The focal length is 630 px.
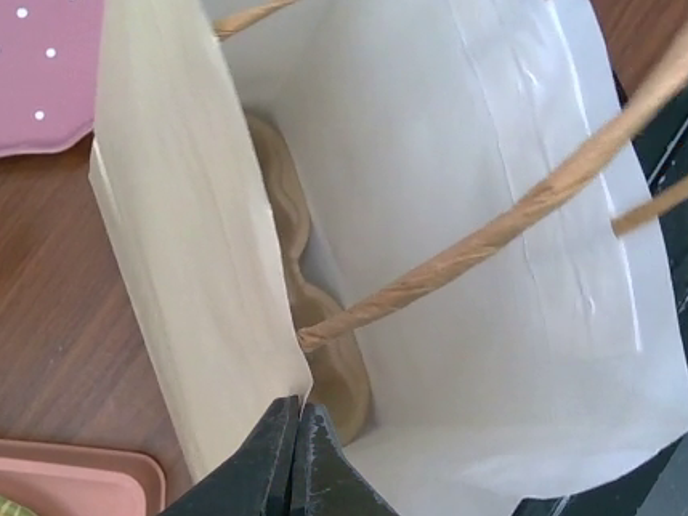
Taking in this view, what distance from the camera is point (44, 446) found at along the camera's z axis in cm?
38.7

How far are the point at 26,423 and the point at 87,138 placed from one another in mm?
193

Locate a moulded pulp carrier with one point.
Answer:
(292, 262)

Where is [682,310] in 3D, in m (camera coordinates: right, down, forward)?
(0.241, 0.037, 0.444)

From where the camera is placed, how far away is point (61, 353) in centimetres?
40.1

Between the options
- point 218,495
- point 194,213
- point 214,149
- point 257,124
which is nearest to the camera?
point 218,495

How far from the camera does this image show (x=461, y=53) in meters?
0.249

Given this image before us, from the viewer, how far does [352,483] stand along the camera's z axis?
3.56 inches

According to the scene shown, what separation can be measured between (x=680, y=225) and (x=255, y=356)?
0.394 metres

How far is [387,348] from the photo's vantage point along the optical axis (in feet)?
1.145

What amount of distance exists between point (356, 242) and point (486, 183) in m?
0.117

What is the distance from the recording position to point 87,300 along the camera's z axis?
408 mm

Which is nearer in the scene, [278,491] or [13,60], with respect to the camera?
[278,491]

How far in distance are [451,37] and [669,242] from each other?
29.1cm

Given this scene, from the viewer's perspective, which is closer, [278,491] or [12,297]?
[278,491]

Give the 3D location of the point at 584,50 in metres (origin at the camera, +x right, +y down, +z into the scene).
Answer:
(0.081, -0.070, 0.217)

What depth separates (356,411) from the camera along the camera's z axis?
0.374m

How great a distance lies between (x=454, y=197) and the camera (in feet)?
0.894
